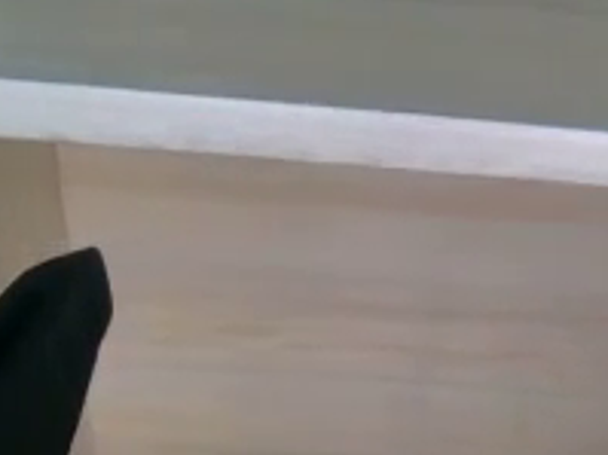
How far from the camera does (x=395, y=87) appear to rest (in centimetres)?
29.4

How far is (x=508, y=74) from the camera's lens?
307 mm

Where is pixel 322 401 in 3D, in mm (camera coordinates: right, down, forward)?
(19, 161, 902)

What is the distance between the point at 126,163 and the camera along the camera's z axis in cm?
78.6

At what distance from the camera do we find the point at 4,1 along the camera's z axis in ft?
1.110

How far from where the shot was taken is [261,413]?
91.4 cm

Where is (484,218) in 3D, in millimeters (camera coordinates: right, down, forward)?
(148, -7, 791)

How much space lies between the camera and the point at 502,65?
31.1cm

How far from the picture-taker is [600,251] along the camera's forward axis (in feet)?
2.627

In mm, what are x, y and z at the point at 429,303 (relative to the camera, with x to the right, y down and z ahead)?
(109, 66, 838)

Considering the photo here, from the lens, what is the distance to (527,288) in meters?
0.826

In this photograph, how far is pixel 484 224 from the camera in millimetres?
793
